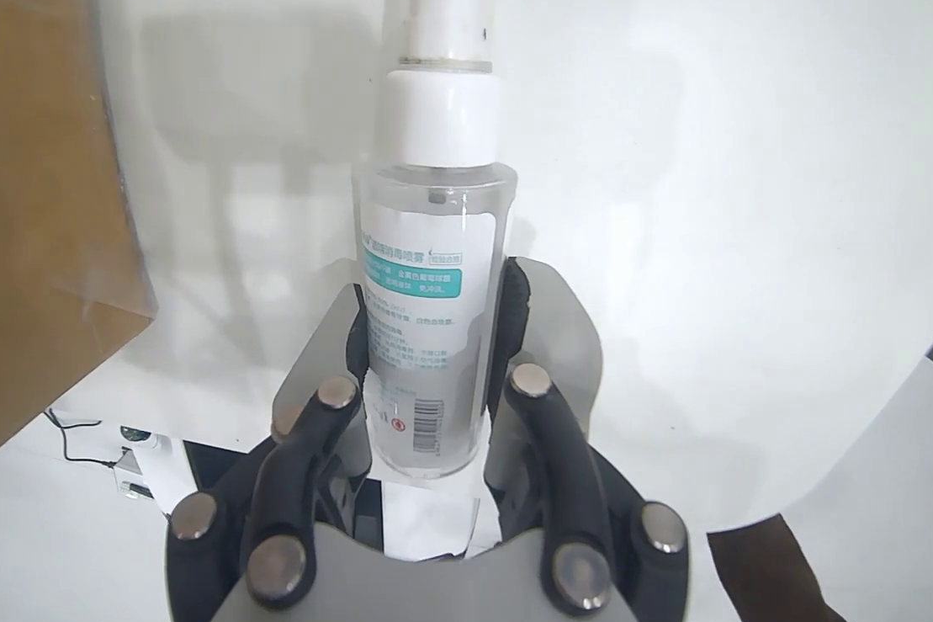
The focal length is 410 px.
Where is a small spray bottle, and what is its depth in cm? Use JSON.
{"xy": [432, 194], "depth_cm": 8.3}
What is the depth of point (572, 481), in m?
0.067
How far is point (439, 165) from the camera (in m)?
0.083
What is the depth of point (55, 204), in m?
0.111
